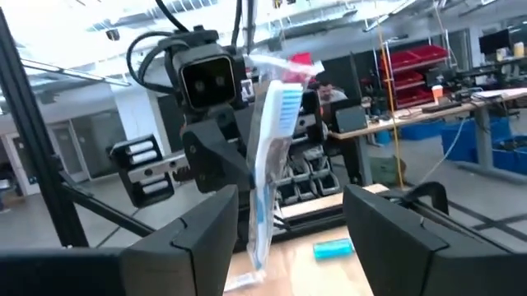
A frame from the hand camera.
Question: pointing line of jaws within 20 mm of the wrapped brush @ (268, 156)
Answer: yep

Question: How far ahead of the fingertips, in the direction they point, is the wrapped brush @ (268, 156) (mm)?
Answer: 39 mm

